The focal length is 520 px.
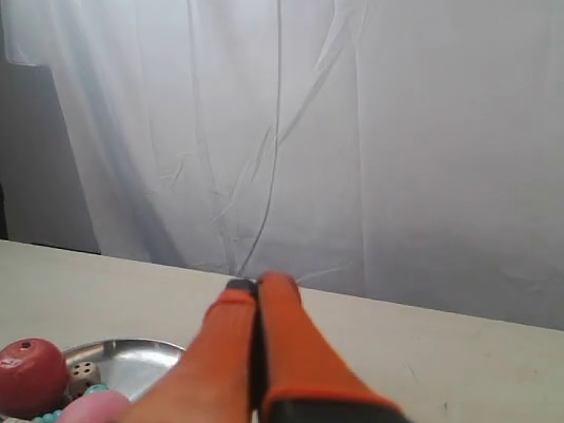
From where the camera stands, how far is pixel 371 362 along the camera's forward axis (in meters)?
0.634

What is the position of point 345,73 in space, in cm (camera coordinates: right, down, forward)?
(9.8, -21.4, 79.9)

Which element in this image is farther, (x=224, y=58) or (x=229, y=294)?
(x=224, y=58)

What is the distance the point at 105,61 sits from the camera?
3.279ft

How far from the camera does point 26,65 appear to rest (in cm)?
111.2

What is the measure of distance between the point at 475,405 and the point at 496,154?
1.152ft

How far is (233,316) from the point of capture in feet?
0.317

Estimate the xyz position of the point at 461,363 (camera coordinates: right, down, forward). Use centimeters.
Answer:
(20.5, 17.3, 62.3)

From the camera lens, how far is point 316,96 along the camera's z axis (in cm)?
83.5

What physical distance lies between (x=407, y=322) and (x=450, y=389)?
0.430ft

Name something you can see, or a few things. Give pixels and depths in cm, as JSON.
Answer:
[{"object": "plate", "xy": [134, 351], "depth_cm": 65.8}, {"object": "apple", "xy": [26, 377], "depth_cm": 53.6}]

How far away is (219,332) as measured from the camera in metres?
0.091

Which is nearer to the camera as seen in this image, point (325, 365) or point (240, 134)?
point (325, 365)

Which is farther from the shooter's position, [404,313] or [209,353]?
[404,313]

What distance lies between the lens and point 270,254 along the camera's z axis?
99.9cm

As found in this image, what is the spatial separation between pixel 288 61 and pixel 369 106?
152 millimetres

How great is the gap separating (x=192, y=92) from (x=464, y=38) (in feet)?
1.548

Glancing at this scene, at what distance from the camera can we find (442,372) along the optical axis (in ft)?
1.997
